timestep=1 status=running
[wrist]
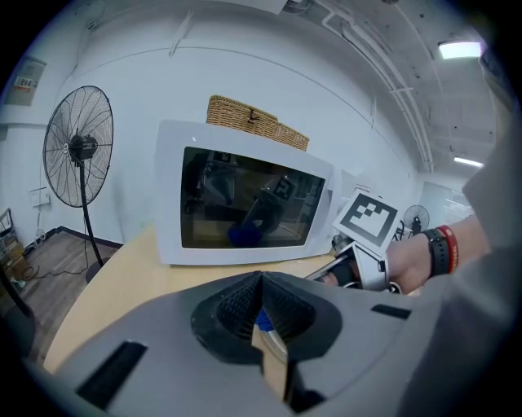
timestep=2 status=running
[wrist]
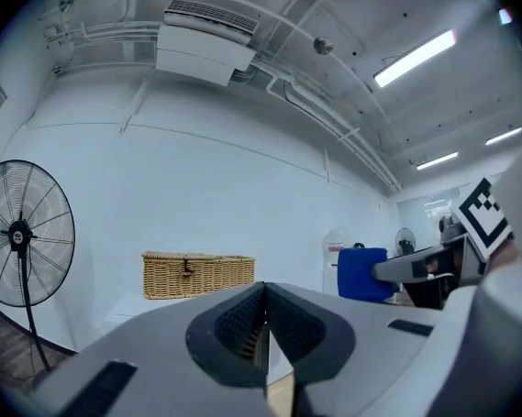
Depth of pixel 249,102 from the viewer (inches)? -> 70.0
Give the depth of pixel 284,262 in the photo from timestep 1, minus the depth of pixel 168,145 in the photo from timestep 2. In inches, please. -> -32.5
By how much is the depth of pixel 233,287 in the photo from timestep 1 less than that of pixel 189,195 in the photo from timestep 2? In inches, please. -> 40.6
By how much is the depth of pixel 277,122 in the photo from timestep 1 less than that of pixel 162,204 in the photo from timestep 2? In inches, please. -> 27.6
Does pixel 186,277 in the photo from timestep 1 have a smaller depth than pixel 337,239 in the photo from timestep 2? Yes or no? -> yes
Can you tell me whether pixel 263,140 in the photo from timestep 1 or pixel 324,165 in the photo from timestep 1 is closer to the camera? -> pixel 263,140 in the photo from timestep 1
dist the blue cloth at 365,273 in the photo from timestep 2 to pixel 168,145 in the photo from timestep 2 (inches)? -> 61.5
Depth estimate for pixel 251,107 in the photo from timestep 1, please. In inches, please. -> 9.5
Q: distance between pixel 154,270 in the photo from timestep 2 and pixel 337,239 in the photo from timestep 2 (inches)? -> 70.7
